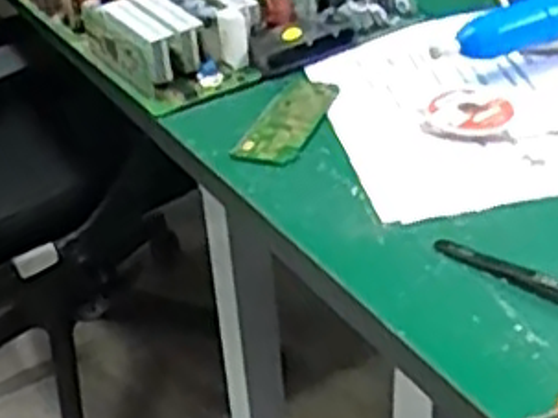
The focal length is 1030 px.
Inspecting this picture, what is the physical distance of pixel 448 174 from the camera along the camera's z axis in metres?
0.537

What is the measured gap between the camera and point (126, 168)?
1088 millimetres

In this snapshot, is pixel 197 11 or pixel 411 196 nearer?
pixel 411 196

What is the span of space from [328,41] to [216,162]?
0.466 feet

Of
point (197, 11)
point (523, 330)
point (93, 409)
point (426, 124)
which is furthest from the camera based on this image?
point (93, 409)

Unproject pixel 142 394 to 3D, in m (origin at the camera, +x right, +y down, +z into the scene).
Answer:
(-0.196, 0.268, 1.468)

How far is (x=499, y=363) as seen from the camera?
420 mm

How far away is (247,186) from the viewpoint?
0.540 m

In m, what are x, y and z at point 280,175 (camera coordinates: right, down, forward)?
(0.001, -0.017, 0.550)

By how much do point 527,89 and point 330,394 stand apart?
36.64 inches

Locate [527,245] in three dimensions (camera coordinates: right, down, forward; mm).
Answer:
(112, 17, 479)

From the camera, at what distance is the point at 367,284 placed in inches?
18.62

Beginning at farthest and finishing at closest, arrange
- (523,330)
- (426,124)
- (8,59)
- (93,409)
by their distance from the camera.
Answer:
(93,409) > (8,59) > (426,124) > (523,330)

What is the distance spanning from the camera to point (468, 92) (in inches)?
23.33

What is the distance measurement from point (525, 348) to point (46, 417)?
1150 millimetres

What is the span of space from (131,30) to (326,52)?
0.123 meters

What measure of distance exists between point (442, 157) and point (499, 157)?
0.029 meters

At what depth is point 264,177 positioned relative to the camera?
1.803ft

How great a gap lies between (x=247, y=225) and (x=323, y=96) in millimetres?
209

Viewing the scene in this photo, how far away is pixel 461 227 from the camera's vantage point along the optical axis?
0.497m

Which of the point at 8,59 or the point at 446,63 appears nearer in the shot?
the point at 446,63

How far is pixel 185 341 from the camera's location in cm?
149.2

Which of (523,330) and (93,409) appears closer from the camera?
(523,330)
